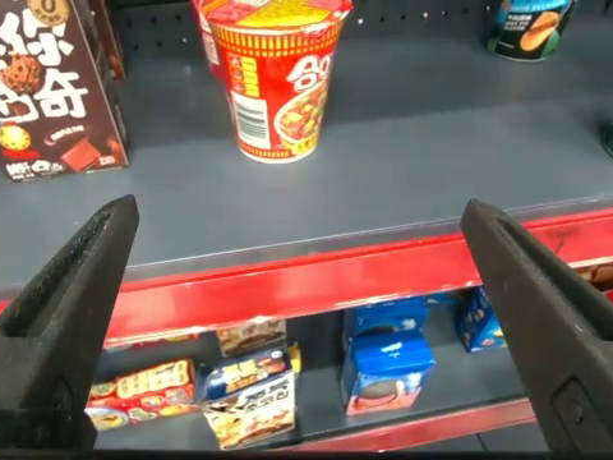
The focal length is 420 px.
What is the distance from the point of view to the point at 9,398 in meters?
0.061

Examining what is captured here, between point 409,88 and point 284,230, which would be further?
point 409,88

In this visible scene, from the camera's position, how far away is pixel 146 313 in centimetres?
23.6

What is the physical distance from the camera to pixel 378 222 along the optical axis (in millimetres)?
268

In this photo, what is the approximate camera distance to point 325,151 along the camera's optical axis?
31.6cm

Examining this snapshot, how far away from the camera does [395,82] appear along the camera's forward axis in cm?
39.3

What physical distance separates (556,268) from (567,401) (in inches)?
1.12

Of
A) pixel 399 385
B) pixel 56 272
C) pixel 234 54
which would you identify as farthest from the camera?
pixel 399 385

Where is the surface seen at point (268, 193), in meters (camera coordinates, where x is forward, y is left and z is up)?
(0.281, 0.026, 0.024)

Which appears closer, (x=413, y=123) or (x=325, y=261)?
(x=325, y=261)

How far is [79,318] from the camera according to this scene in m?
0.084

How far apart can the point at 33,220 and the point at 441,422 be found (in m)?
0.536

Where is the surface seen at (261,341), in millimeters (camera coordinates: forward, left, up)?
(568, 63, -153)

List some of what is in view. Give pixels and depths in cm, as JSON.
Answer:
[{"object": "noodle cup", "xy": [273, 77], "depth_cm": 24.2}]

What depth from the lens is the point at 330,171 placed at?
0.300m

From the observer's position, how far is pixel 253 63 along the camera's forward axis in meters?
0.237

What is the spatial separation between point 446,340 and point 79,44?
23.45 inches

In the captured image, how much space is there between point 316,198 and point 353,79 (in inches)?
6.55
